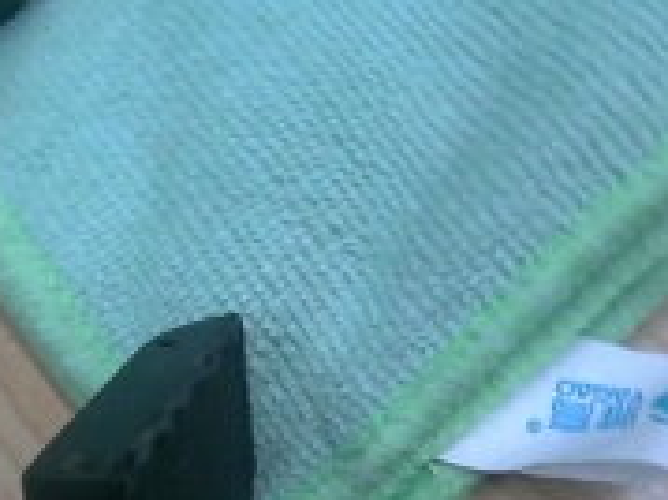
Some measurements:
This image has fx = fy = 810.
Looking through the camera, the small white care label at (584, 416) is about 8.7cm away.
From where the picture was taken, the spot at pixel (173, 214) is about 10.2cm away.
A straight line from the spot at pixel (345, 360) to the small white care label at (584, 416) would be 2.8cm long.
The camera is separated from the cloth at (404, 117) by 9.8cm.
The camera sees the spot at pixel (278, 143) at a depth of 10.1cm.
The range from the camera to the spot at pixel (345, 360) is 9.2cm.
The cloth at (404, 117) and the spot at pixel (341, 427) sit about 3.7cm from each other.
